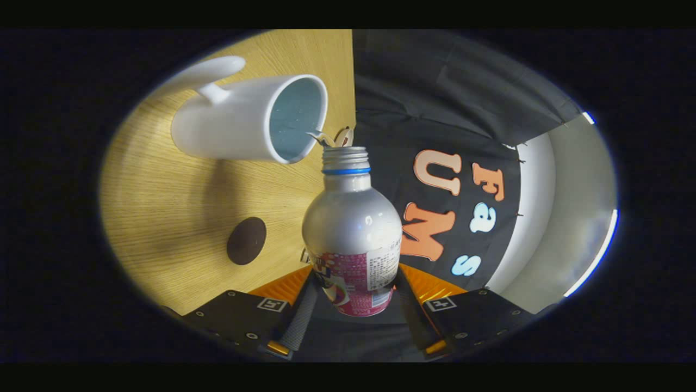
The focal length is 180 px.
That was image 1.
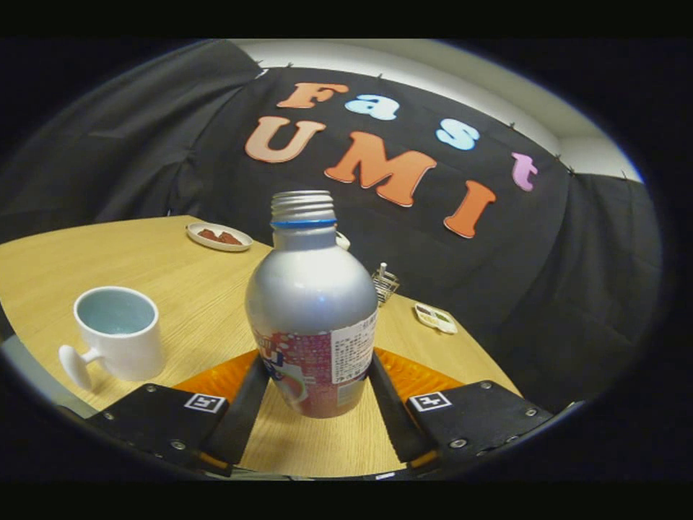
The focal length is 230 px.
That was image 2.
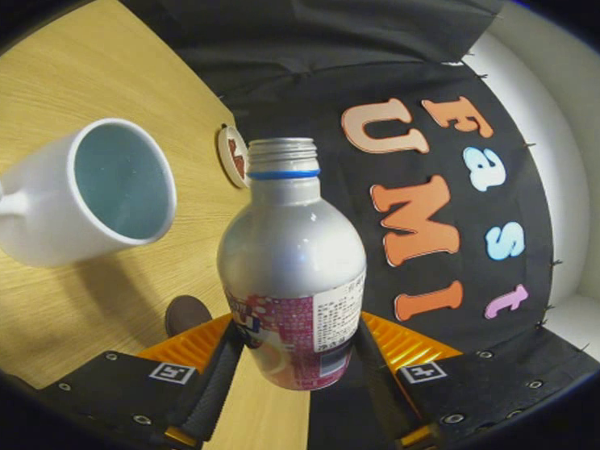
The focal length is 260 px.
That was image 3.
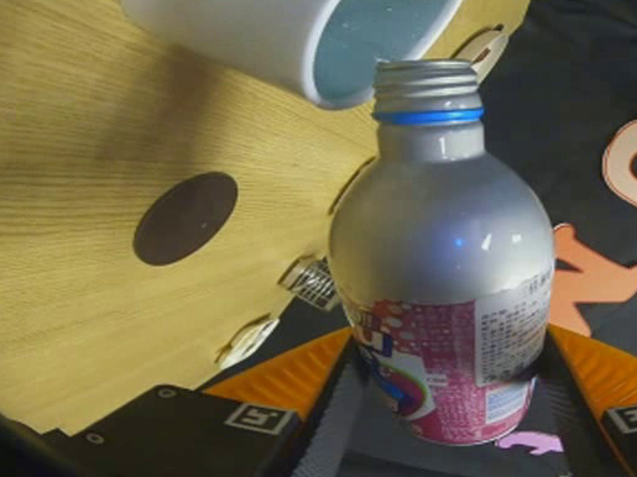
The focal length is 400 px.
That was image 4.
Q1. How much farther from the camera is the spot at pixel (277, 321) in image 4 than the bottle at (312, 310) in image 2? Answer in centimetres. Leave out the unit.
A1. 64.4

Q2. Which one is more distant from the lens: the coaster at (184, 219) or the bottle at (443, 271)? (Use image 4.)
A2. coaster

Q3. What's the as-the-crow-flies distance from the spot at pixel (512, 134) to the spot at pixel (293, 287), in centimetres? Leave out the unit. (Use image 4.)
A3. 59.0

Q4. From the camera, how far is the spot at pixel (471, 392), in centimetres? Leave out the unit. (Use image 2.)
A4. 7.3

